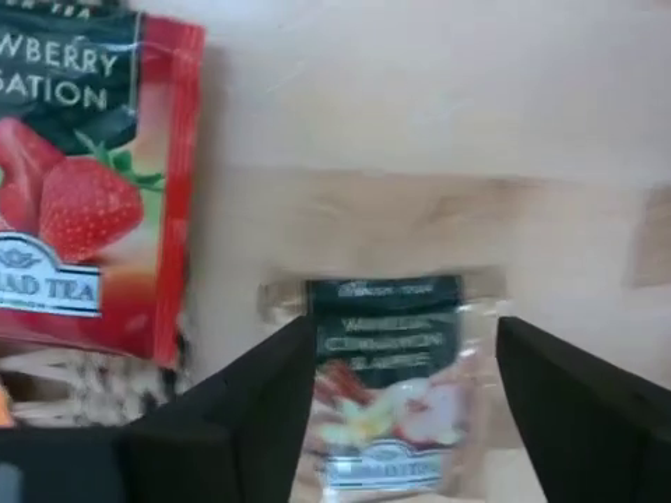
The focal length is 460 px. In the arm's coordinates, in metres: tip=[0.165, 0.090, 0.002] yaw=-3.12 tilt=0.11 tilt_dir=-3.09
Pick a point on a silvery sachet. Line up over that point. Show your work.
Silvery sachet: pixel (390, 377)
Going straight down, the gripper lands at: (401, 313)
Error right in the picture ≈ -0.002 m
Error up in the picture ≈ -0.018 m
Picture right, in the arm's axes = (cos(yaw), sin(yaw)) = (cos(-3.12), sin(-3.12)) = (-1.000, -0.022)
Picture up, in the arm's axes = (-sin(yaw), cos(yaw)) = (0.022, -1.000)
Move = error right × picture right + error up × picture up = -0.002 × (-1.000, -0.022) + (-0.018) × (0.022, -1.000) = (0.002, 0.018) m
New position = tip + move = (0.165, 0.090) + (0.002, 0.018) = (0.167, 0.108) m
Distance to move = √(0.002² + 0.018²) = 0.018 m
Lined up before the move (within 0.02 m)? 0.018 < 0.02, so yes
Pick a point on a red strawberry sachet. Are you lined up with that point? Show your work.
Red strawberry sachet: pixel (41, 182)
Going straight down, the gripper lands at: (401, 313)
Error right in the picture ≈ -0.079 m
Error up in the picture ≈ 0.036 m
Picture right, in the arm's axes = (cos(yaw), sin(yaw)) = (cos(-3.12), sin(-3.12)) = (-1.000, -0.022)
Picture up, in the arm's axes = (-sin(yaw), cos(yaw)) = (0.022, -1.000)
Move = error right × picture right + error up × picture up = -0.079 × (-1.000, -0.022) + 0.036 × (0.022, -1.000) = (0.080, -0.034) m
New position = tip + move = (0.165, 0.090) + (0.080, -0.034) = (0.245, 0.056) m
Distance to move = √(0.080² + (-0.034)²) = 0.087 m
Lined up (within 0.02 m)? 0.087 ≥ 0.02, so no
